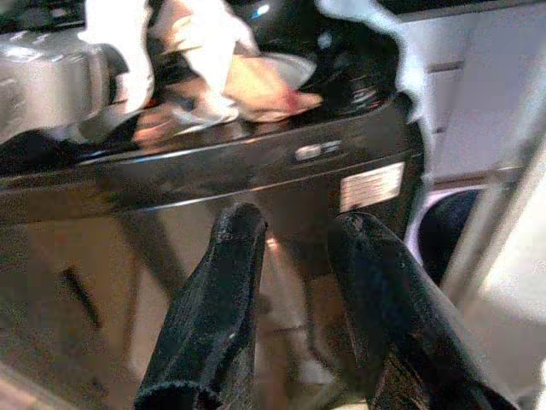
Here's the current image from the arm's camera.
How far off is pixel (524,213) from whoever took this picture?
303 mm
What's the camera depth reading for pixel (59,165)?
314 mm
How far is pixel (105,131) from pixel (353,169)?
236 mm
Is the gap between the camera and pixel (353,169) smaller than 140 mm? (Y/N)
N
